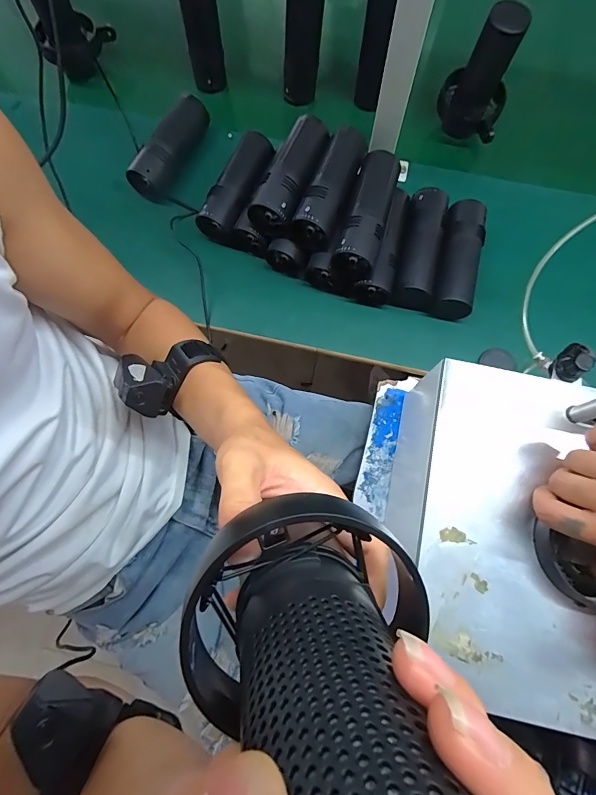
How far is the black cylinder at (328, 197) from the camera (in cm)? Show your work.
Edge pixels: (358, 131), (303, 245)
Real span ≈ 17.2 cm
Apparent span = √((358 − 303)² + (245 − 131)²) = 127 px
Focal length ≈ 380 px
Distance = focal length × real span ÷ apparent span = 380 × 17.2 ÷ 127 = 51.5 cm
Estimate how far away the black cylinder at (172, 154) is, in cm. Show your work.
Edge pixels: (202, 102), (138, 193)
Real span ≈ 17.3 cm
Apparent span = √((202 − 138)² + (193 − 102)²) = 111 px
Distance = focal length × real span ÷ apparent span = 380 × 17.3 ÷ 111 = 59.2 cm
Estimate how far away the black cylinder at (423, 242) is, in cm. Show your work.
Edge pixels: (432, 187), (408, 309)
Real span ≈ 17.8 cm
Apparent span = √((432 − 408)² + (309 − 187)²) = 124 px
Distance = focal length × real span ÷ apparent span = 380 × 17.8 ÷ 124 = 54.5 cm
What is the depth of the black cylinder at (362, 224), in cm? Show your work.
Edge pixels: (388, 152), (346, 280)
Real span ≈ 18.2 cm
Apparent span = √((388 − 346)² + (280 − 152)²) = 135 px
Distance = focal length × real span ÷ apparent span = 380 × 18.2 ÷ 135 = 51.2 cm
